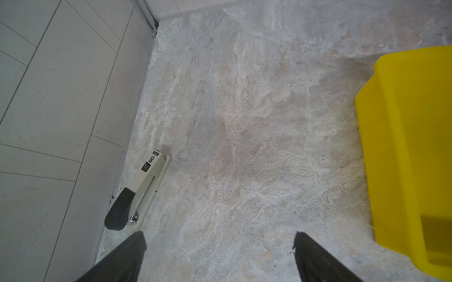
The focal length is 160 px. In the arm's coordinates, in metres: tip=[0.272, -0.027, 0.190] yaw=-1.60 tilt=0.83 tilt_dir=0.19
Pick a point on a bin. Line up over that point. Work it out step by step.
Bin: at (403, 146)
Where the gripper would land: (243, 218)
Error right in the picture ~ 0.185 m
Error up in the picture ~ 0.074 m
Picture right, in the arm's axes = (cos(yaw), sin(yaw)) = (cos(-1.60), sin(-1.60)) = (-0.029, -1.000)
Picture up, in the arm's axes = (-sin(yaw), cos(yaw)) = (1.000, -0.029)
Move = error right * picture right + error up * picture up = 0.185 * (-0.029, -1.000) + 0.074 * (1.000, -0.029) = (0.069, -0.187) m
Goal = tip + move = (0.272, -0.027) + (0.069, -0.187) = (0.341, -0.214) m
Distance to move = sqrt(0.069**2 + (-0.187)**2) = 0.199 m
Lined up to begin with (within 0.02 m)? 0.199 >= 0.02, so no
